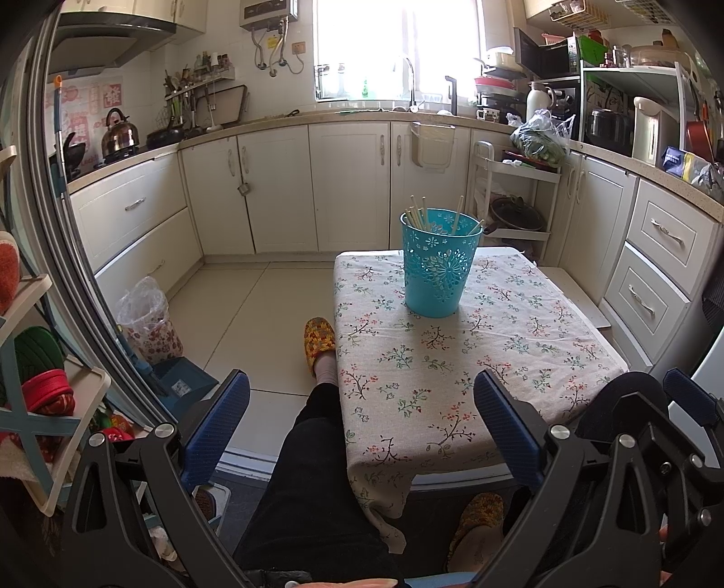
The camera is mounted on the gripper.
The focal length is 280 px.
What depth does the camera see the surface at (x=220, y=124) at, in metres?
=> Around 1.367 m
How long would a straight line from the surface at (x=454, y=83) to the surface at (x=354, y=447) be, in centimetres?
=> Around 176.8 cm
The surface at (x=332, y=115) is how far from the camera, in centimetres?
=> Around 105.6 cm
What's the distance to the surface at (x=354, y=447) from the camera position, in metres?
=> Around 0.282 m
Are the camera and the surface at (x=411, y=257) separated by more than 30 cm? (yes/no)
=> Yes
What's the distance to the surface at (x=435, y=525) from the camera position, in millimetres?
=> Around 481 mm
